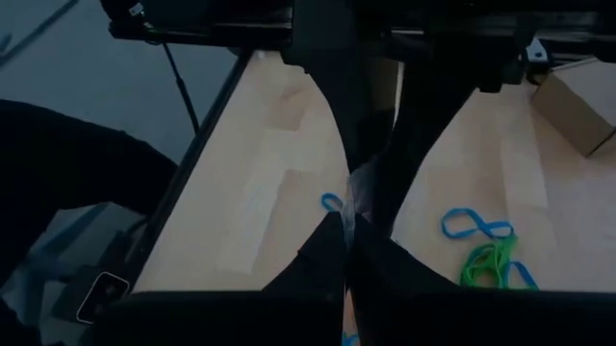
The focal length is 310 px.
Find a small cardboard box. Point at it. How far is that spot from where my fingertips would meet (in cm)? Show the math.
Where the fingertips would meet: pixel (341, 227), depth: about 10.9 cm
Small cardboard box: pixel (574, 99), depth: about 36.3 cm
Forward = object depth - fingertip depth = 36.3 - 10.9 = 25.4 cm
Right of the fingertips: about 29.8 cm
Down from the fingertips: about -10.7 cm
Distance = sqrt(forward^2 + right^2 + down^2) = sqrt(25.4^2 + 29.8^2 + (-10.7)^2) = 40.6 cm
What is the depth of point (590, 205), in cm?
33.8
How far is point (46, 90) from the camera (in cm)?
164.1
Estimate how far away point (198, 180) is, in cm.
39.3
